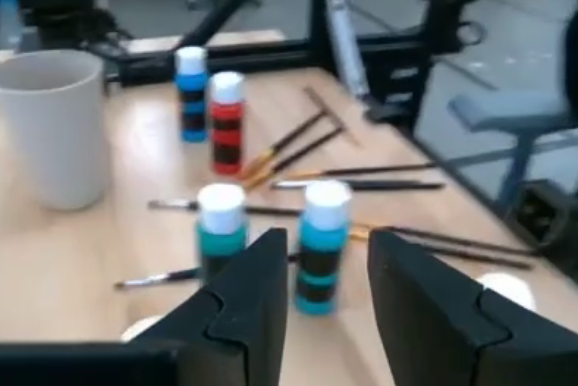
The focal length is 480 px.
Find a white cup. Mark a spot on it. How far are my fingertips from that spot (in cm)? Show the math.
Where the fingertips would meet: at (331, 254), depth ≈ 11.0 cm
White cup: at (49, 124), depth ≈ 35.6 cm
Forward = object depth − fingertip depth = 35.6 − 11.0 = 24.6 cm
Right of the fingertips ≈ -18.9 cm
Down from the fingertips ≈ -5.5 cm
Distance = √(forward² + right² + down²) = √(24.6² + (-18.9)² + (-5.5)²) = 31.5 cm
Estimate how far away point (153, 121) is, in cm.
56.3
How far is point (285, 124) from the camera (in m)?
0.58
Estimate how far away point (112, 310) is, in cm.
33.3
